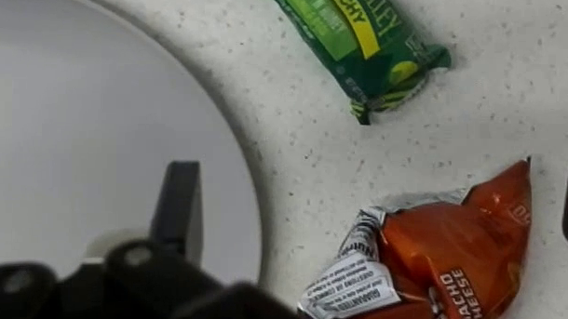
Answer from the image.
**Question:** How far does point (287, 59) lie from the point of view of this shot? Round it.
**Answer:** Around 32 cm.

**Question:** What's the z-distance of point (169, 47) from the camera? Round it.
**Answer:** Around 31 cm.

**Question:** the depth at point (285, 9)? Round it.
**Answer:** Around 29 cm.

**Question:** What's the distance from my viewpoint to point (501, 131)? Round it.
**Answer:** Around 35 cm.

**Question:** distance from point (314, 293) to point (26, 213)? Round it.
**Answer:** Around 15 cm.

